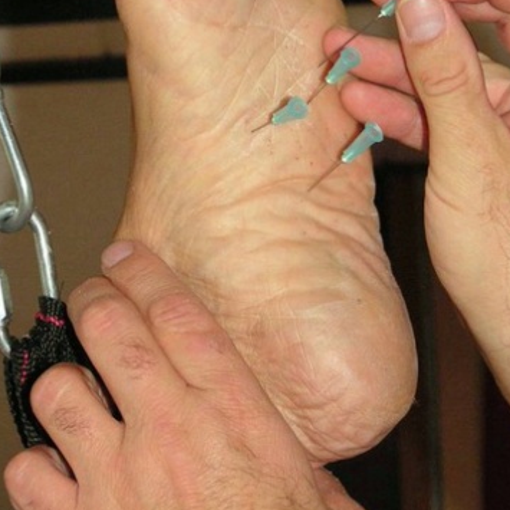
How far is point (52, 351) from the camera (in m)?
0.642
